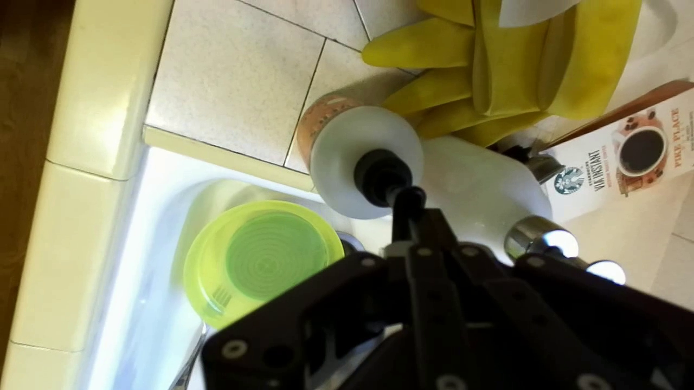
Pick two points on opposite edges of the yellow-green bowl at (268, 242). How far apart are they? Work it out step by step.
Actual size ≈ 17.4 cm
Edges: (186, 292), (317, 214)
Apparent size = sqrt((317 - 186)^2 + (292 - 214)^2) = 152 px
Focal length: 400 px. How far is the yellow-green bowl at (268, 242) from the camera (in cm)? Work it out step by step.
Distance = focal length * actual size / apparent size = 400 * 17.4 / 152 = 45.8 cm
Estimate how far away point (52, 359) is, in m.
0.328
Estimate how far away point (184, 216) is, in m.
0.429
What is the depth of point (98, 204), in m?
0.300
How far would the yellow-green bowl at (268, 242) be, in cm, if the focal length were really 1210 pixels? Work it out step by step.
Distance = focal length * actual size / apparent size = 1210 * 17.4 / 152 = 138.5 cm
